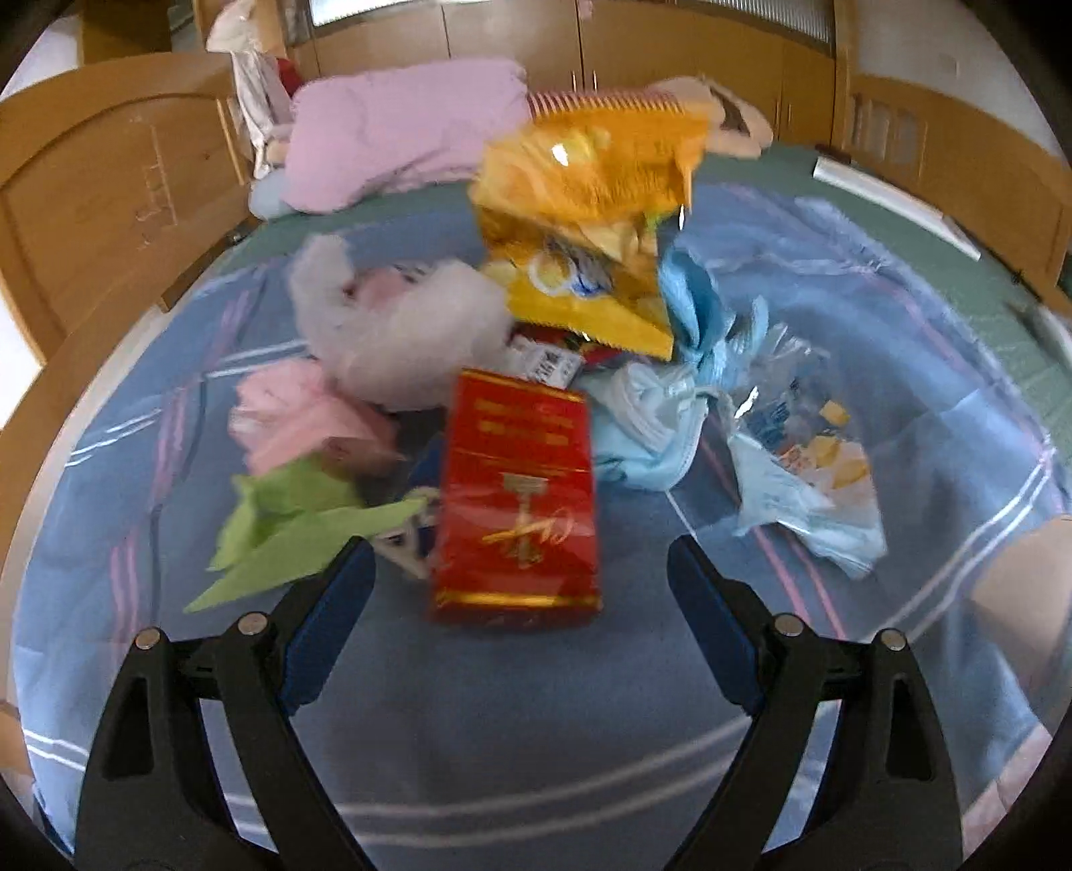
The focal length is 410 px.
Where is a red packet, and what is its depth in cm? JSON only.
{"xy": [516, 496], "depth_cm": 14.1}
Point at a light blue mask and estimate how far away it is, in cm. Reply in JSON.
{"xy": [644, 429], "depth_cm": 16.7}
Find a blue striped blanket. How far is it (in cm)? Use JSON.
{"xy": [537, 724], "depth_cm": 11.9}
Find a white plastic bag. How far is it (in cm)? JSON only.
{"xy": [403, 336], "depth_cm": 14.6}
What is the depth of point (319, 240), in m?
0.17
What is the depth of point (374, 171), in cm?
55.9
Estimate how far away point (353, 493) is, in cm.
16.1
